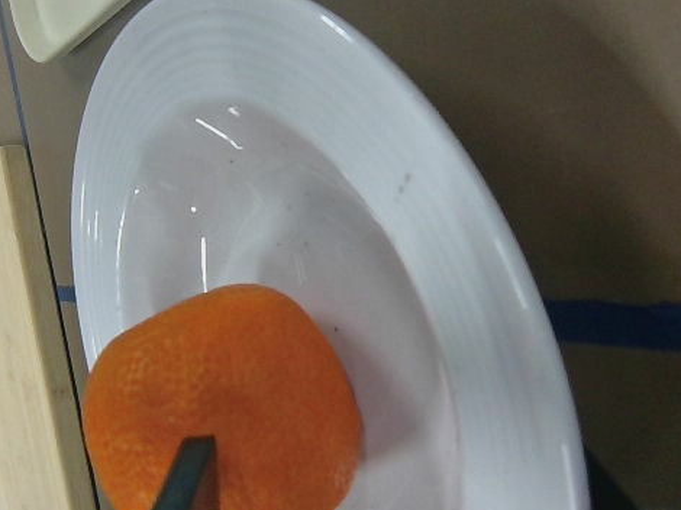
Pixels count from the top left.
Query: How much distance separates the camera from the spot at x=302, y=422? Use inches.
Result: 6.7 inches
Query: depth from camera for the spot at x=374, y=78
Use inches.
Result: 5.0 inches
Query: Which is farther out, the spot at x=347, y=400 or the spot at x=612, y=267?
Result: the spot at x=347, y=400
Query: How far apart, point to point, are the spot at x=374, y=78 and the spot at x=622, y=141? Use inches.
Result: 1.9 inches
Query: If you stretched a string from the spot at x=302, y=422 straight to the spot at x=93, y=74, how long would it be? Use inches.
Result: 8.6 inches
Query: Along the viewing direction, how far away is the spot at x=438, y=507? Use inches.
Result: 6.8 inches
